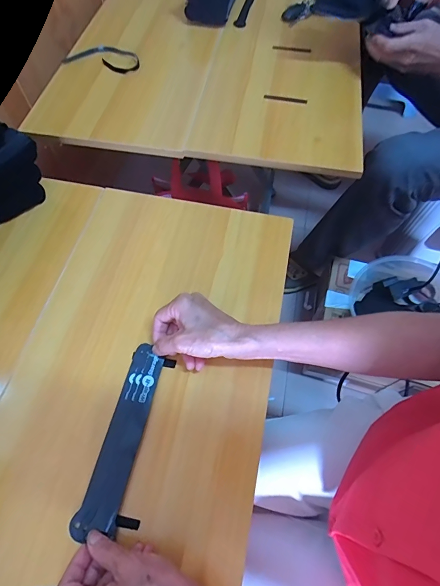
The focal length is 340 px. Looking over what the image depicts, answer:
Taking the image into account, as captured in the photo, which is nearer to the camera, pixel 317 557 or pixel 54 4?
pixel 317 557

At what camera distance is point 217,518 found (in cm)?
33.3

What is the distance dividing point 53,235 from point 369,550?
0.568 metres

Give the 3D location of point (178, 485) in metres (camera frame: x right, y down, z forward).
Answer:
(-0.042, 0.196, 0.345)

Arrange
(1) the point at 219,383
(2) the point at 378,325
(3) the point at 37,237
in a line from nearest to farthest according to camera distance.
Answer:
1. (2) the point at 378,325
2. (1) the point at 219,383
3. (3) the point at 37,237

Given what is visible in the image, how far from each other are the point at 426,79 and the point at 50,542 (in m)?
0.949

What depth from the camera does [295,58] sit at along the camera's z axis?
0.698m

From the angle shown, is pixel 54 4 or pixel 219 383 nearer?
pixel 219 383

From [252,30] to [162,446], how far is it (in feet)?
2.683

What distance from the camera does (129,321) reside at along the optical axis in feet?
1.427

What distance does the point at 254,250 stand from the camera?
0.479m

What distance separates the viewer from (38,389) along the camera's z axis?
390mm

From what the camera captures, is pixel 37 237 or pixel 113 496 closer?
pixel 113 496

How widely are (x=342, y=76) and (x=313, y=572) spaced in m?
0.804

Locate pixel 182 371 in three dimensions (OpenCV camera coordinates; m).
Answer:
(-0.044, 0.093, 0.400)

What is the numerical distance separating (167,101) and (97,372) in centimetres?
57.0

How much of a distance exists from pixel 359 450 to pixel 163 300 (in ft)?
1.017

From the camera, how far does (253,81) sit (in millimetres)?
646

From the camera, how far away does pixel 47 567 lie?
1.037 feet

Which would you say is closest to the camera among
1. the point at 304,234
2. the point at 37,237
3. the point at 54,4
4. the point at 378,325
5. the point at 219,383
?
the point at 378,325

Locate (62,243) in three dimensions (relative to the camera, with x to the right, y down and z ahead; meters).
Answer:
(-0.256, -0.080, 0.555)

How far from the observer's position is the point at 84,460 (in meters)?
0.358

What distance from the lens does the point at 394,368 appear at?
0.342m
